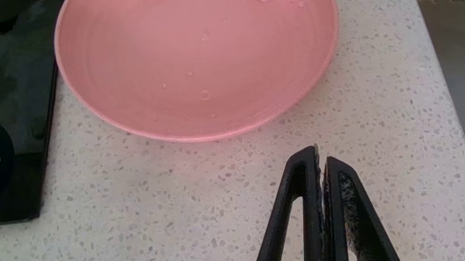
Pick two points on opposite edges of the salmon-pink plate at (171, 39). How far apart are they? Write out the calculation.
Physical span ≈ 20.3 cm
Edge pixels: (54, 39), (336, 39)
Span in the image = 336 − 54 = 282 px
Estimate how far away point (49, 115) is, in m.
0.309
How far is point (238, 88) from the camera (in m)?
0.323
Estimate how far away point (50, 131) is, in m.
0.306
